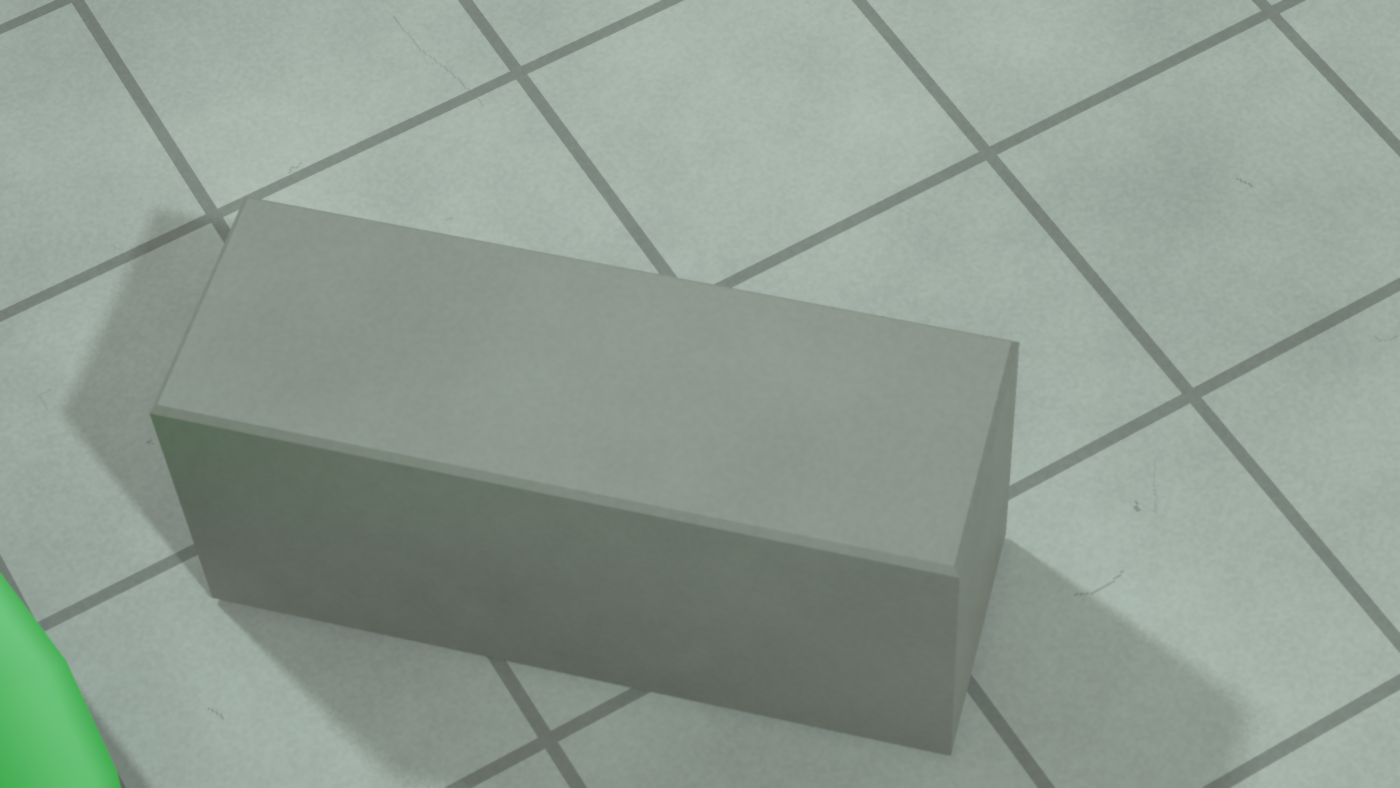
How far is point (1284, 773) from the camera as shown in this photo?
36.7 cm

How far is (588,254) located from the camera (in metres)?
0.415

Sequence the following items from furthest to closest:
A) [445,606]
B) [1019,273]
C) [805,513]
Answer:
1. [1019,273]
2. [445,606]
3. [805,513]

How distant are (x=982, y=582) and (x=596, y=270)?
0.194 ft

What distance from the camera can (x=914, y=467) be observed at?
342mm

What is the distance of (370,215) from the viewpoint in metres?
0.421

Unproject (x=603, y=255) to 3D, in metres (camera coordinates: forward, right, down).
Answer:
(0.415, -0.013, -0.019)

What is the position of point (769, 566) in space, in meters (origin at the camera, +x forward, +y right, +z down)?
(0.344, 0.008, 0.019)

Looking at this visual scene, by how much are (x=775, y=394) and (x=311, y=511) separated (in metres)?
0.057

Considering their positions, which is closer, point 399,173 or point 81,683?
point 81,683

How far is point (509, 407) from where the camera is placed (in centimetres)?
34.9

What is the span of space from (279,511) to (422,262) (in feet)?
0.112

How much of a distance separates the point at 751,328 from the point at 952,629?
4.2cm

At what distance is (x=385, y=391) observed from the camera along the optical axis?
35.1cm

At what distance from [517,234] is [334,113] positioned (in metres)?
0.035

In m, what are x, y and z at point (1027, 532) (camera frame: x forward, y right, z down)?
(0.387, 0.041, 0.017)

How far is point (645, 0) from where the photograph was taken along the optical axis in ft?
1.447

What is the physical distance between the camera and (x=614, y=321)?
35.6 centimetres

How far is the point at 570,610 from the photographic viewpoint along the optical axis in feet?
1.195

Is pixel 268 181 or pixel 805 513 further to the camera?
pixel 268 181

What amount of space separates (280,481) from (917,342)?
7.6 centimetres

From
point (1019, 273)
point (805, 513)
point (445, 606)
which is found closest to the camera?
point (805, 513)

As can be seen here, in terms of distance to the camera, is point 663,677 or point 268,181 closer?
point 663,677
